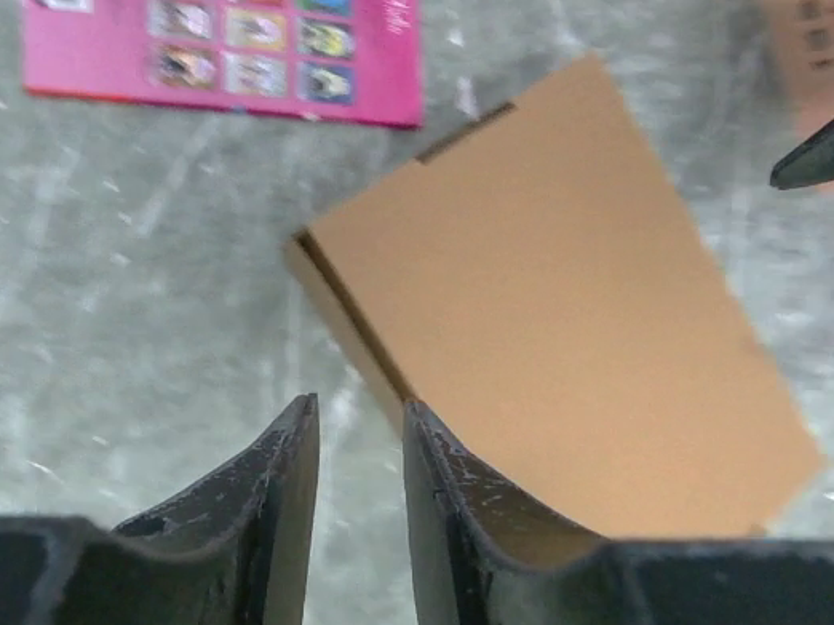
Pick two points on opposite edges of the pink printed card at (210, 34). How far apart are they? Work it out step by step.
Physical span: about 19.8 cm
Endpoints: (24, 34), (417, 34)
Span in the image = 417 - 24 = 393 px
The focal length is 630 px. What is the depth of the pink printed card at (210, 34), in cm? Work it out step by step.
Depth = focal length * physical span / span in the image = 630 * 19.8 / 393 = 31.7 cm
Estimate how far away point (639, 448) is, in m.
0.304
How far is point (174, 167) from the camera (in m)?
0.305
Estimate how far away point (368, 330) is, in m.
0.270
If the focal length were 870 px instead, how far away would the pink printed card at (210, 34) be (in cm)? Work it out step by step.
Depth = focal length * physical span / span in the image = 870 * 19.8 / 393 = 43.8 cm
